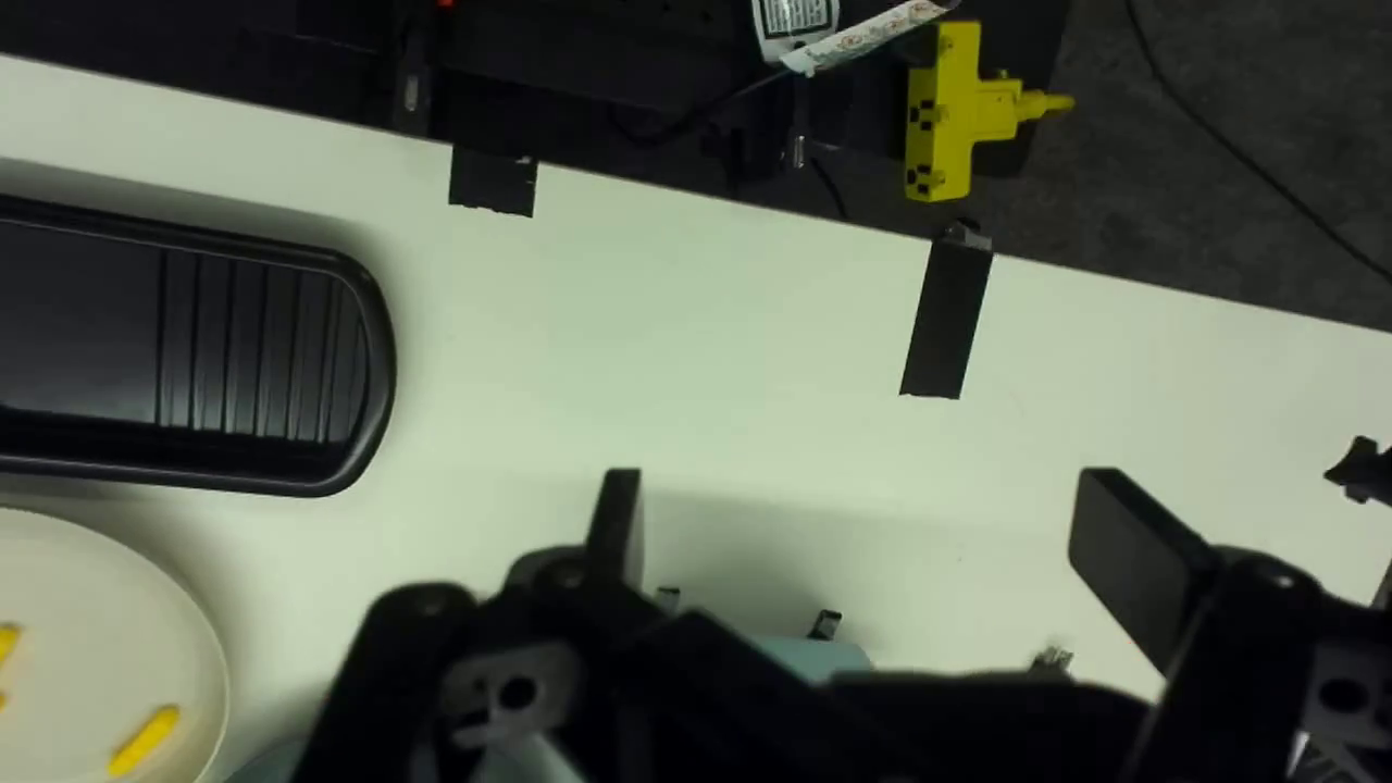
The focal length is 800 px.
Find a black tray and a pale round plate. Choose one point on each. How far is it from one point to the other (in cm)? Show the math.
Black tray: pixel (200, 351), depth ≈ 46.8 cm
Pale round plate: pixel (117, 654), depth ≈ 50.8 cm
Gap in the image plane ≈ 20.5 cm
Depth gap = 50.8 - 46.8 = 4.0 cm
Total distance = sqrt(gap in the image plane^2 + depth gap^2) = sqrt(20.5^2 + 4.0^2) = 20.9 cm
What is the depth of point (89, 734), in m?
0.52
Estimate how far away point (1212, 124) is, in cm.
143.2
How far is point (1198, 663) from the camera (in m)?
0.09
